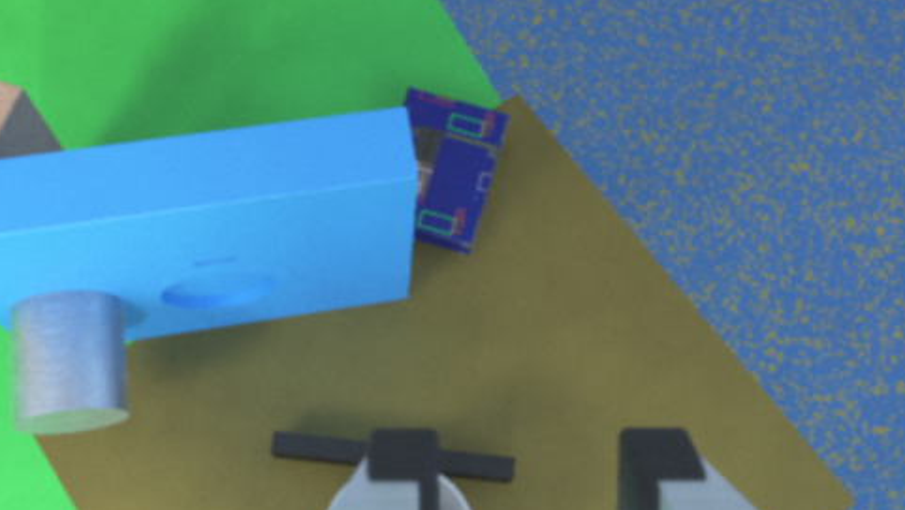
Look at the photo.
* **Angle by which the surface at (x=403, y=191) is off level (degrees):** 90
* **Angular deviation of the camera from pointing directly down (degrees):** 18
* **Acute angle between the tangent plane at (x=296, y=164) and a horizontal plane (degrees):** 0
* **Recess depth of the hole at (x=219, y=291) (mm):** 6
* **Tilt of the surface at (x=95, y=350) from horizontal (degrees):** 41
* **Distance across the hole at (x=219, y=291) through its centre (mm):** 50
